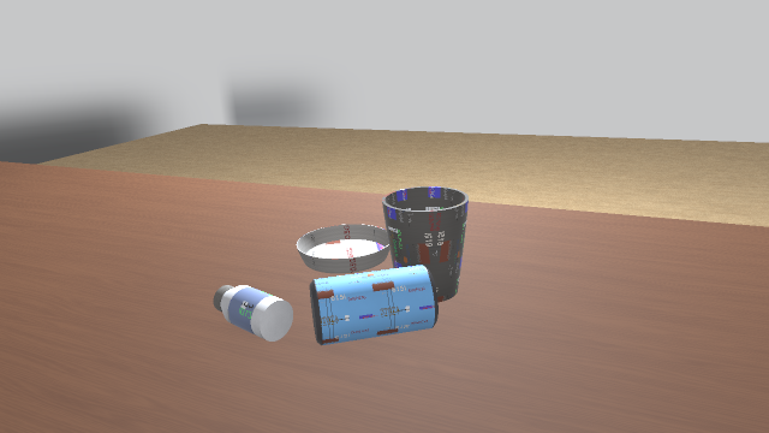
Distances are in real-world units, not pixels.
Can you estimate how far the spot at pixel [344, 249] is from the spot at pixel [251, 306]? 0.25m
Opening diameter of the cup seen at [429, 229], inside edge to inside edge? 0.09m
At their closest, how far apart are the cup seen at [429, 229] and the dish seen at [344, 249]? 0.05m
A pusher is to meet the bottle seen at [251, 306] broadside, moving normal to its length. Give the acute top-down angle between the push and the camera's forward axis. 40 degrees
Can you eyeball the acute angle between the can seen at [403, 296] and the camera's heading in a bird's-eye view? 79 degrees
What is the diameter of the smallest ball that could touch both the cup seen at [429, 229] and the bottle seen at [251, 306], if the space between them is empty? 0.13m
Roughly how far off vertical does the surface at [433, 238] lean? 6 degrees
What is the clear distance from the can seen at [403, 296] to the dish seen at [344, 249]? 0.12m
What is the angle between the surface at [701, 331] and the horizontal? 0 degrees
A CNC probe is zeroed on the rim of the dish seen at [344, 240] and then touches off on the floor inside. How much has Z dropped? 0.02m
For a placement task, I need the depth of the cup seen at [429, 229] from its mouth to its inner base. 0.11m
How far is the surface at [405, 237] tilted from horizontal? 84 degrees
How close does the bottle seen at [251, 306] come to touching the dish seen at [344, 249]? 0.12m
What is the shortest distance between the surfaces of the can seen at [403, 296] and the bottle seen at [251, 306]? 0.02m
